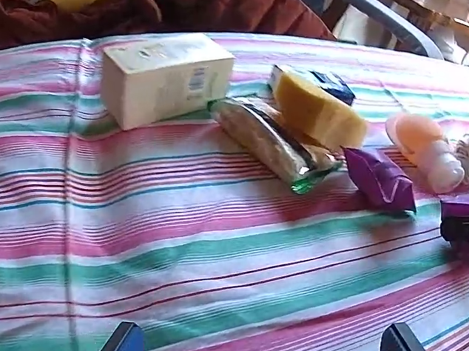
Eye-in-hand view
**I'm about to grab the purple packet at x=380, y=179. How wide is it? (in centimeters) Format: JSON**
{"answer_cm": 3.3}

